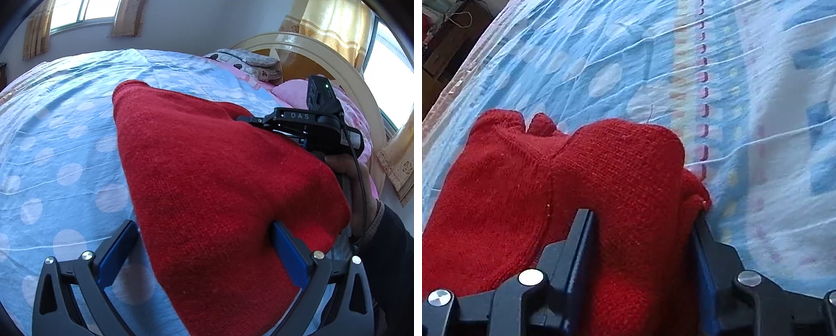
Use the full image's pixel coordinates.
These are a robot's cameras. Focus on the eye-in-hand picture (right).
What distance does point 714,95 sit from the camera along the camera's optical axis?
0.478 ft

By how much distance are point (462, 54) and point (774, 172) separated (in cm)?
243.8

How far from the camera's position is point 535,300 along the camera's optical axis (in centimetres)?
7.5

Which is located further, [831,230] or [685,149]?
[685,149]

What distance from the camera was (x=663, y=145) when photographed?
111 millimetres

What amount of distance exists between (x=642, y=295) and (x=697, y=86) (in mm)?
110

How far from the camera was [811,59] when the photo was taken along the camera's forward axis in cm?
11.8

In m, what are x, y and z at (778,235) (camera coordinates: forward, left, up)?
(0.098, -0.052, -0.024)

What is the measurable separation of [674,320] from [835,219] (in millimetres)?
64

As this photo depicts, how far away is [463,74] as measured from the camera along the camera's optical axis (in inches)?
28.15

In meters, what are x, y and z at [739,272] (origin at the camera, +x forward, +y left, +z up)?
(0.081, -0.031, -0.030)

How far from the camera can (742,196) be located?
0.375 feet

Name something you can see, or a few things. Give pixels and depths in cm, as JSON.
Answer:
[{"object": "garment", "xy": [543, 195], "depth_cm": 13.6}, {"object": "dark wooden dresser", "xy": [431, 73], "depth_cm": 169.4}]

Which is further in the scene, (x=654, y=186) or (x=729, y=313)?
(x=654, y=186)

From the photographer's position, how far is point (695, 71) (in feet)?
0.535

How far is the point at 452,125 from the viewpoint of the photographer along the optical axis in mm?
502

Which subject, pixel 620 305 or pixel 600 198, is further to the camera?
pixel 600 198

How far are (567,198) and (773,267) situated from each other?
0.267 ft
